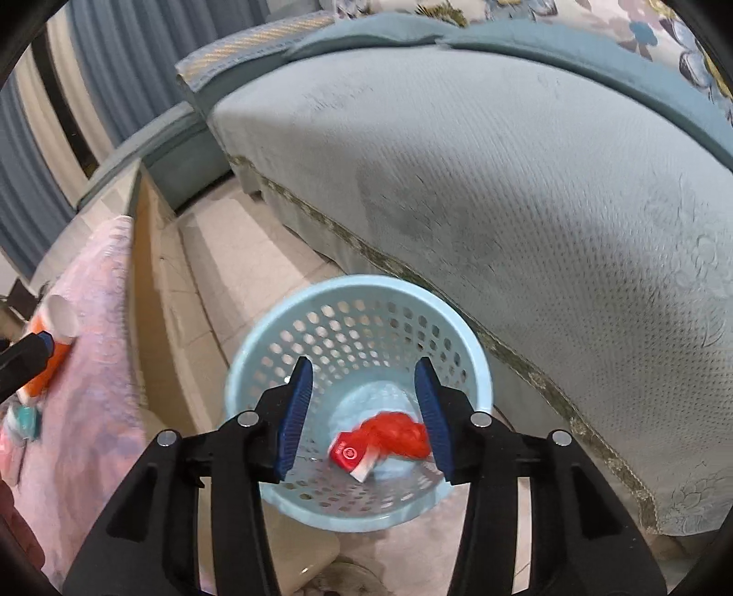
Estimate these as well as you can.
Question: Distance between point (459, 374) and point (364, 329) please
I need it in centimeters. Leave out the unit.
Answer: 14.9

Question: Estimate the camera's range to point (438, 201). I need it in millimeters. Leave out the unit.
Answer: 235

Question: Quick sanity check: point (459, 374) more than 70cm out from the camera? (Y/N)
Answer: N

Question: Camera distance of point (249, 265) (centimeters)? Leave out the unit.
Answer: 77.6

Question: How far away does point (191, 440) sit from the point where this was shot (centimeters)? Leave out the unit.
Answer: 6.8

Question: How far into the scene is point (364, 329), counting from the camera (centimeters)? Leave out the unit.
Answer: 38.5

